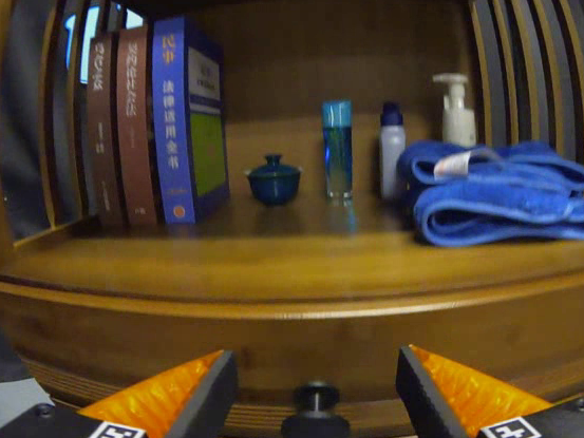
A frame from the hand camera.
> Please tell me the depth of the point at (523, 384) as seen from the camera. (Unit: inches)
6.6
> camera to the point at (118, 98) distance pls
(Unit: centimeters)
32.9
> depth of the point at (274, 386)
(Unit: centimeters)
17.7
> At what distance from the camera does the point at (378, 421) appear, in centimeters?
17.2
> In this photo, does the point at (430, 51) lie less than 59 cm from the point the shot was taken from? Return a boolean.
true
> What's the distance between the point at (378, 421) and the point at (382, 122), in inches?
14.3
